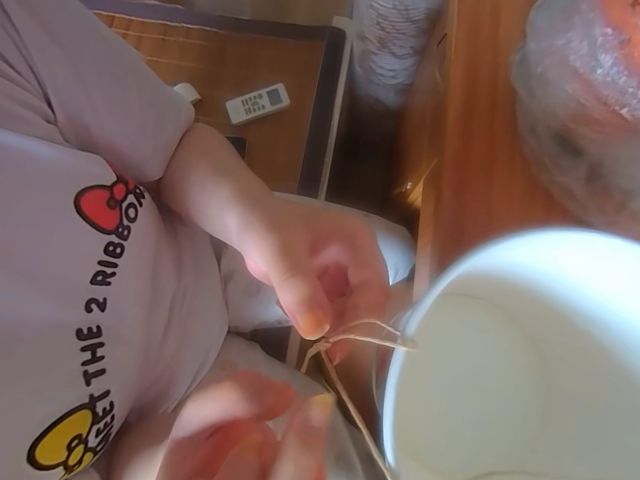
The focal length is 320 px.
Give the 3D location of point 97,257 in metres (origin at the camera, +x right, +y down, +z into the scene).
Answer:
(-0.174, 0.014, 0.254)

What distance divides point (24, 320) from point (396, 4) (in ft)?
2.228

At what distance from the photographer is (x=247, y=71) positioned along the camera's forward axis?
2.383ft

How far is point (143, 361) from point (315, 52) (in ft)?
2.228

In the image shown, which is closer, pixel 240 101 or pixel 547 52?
pixel 547 52

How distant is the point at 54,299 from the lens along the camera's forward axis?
230 mm

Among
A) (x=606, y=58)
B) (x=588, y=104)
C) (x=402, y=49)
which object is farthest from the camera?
(x=402, y=49)

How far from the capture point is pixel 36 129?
19.7 centimetres

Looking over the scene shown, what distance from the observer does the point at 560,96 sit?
259 millimetres

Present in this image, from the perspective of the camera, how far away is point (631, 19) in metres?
0.202

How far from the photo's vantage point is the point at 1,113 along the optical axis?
0.179 metres

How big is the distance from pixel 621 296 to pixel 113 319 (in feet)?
1.137

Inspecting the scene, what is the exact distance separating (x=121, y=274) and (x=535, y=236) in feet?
0.975

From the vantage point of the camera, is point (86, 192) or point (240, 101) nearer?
point (86, 192)

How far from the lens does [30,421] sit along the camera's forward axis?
0.685 ft

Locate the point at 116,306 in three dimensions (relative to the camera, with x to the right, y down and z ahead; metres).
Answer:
(-0.172, 0.056, 0.275)

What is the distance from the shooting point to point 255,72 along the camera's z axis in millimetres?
724

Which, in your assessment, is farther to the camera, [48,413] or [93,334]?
[93,334]

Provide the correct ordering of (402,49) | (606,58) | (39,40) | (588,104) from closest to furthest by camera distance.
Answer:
(39,40) → (606,58) → (588,104) → (402,49)

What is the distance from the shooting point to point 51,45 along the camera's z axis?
196mm

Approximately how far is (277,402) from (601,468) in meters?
0.168

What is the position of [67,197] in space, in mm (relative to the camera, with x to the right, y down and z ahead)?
(-173, -29, 222)

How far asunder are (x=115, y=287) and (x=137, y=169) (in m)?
0.110
